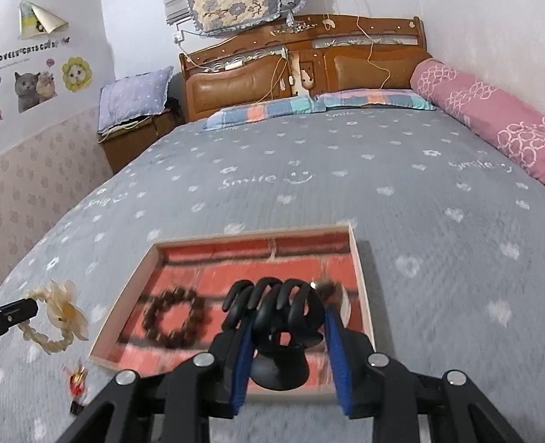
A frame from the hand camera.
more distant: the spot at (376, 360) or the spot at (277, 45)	the spot at (277, 45)
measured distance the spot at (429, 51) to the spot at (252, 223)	186.5 centimetres
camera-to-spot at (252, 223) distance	48.6 centimetres
